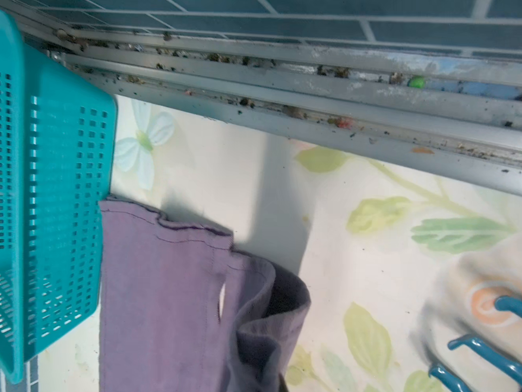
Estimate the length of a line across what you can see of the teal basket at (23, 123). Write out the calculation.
Physical size ≈ 31.3 cm
Edge pixels: (15, 25), (42, 349)
Size in the image = √((42 - 15)² + (349 - 25)²) = 325 px
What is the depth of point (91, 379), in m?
0.438
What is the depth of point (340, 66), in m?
0.234
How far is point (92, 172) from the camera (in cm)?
30.6
